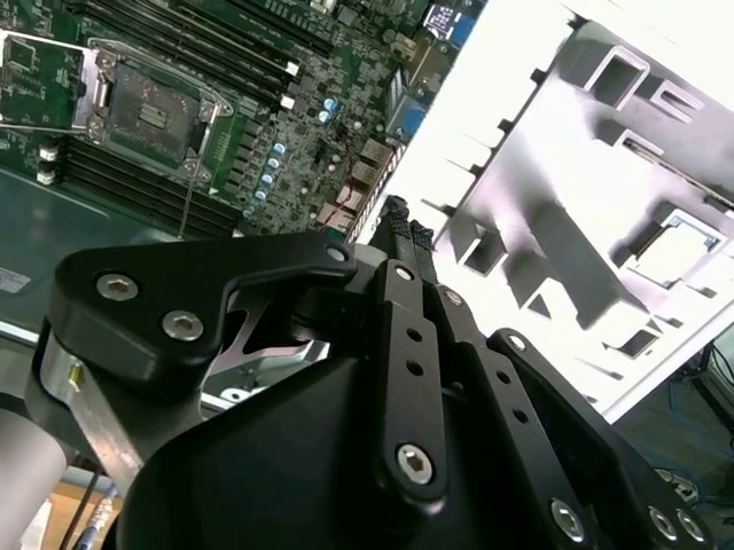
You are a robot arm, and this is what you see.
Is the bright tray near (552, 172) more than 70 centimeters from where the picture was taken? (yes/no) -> no
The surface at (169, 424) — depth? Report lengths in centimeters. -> 7.1 centimeters
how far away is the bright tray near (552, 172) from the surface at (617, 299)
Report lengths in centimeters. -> 14.1 centimeters
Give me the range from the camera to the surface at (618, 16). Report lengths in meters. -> 0.299 meters
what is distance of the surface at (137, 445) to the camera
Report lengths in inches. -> 2.6 inches
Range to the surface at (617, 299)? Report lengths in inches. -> 9.9 inches
